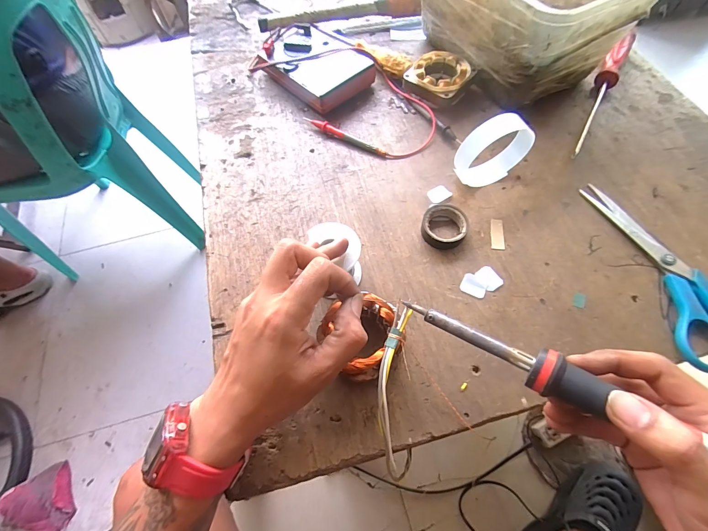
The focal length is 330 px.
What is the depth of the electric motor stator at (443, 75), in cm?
43.7
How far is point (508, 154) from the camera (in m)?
0.34
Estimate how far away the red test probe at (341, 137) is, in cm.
41.9
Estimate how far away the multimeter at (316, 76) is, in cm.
45.9
